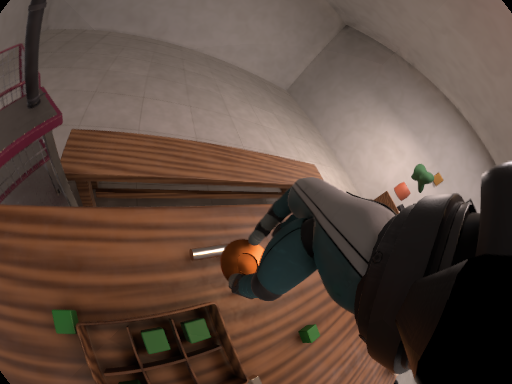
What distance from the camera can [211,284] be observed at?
390mm

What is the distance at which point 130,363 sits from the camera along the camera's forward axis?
18.5cm

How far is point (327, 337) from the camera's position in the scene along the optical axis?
1.502 ft

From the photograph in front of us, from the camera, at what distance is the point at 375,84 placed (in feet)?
10.97

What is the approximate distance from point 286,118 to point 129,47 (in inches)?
137.07

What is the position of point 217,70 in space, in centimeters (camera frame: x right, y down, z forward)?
(-80.7, -254.5, 332.0)

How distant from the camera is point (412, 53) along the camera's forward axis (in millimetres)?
2089

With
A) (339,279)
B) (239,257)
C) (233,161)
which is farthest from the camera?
(233,161)

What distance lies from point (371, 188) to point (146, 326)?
14.371 feet

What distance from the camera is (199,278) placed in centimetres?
38.3

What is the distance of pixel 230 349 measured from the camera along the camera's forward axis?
0.927ft

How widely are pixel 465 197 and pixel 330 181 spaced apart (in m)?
2.92

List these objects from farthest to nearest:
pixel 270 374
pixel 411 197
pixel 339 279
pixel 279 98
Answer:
1. pixel 279 98
2. pixel 411 197
3. pixel 270 374
4. pixel 339 279

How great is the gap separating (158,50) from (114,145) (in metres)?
3.28

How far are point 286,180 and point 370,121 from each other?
3.57 m

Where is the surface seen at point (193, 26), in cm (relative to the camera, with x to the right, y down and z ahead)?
(-140.6, -372.3, 290.6)

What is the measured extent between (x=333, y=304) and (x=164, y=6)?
5082mm

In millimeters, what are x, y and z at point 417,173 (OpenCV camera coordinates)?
(2572, -295, 2211)

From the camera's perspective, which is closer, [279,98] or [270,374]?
[270,374]

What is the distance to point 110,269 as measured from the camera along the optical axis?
276mm

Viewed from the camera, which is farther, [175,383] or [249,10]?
[249,10]

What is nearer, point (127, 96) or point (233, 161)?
point (233, 161)

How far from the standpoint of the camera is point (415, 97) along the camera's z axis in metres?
2.65
